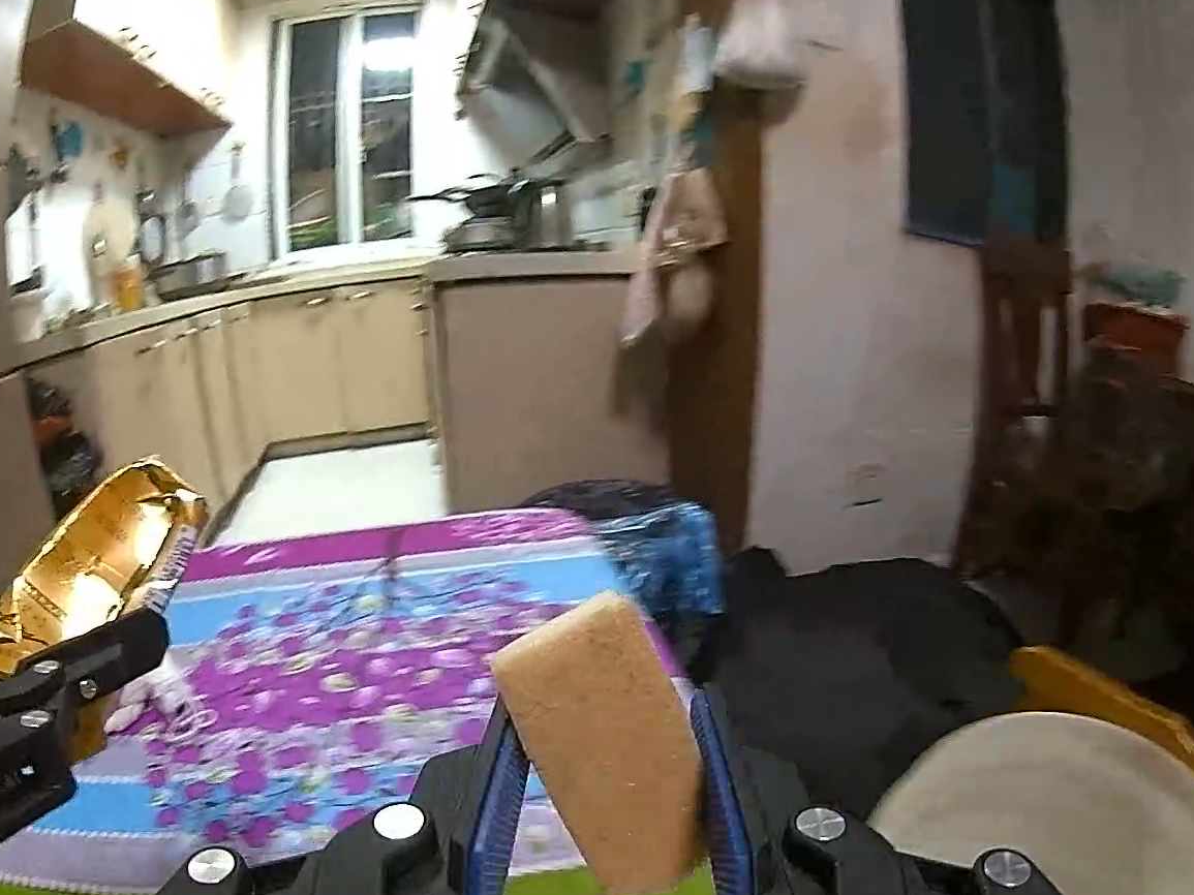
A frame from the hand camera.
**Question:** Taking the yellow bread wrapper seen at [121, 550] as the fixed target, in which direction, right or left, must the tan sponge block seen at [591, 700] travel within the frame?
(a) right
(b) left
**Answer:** b

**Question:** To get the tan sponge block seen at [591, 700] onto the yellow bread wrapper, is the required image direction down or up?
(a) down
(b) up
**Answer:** b

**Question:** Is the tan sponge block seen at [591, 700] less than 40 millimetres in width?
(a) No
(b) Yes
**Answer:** b

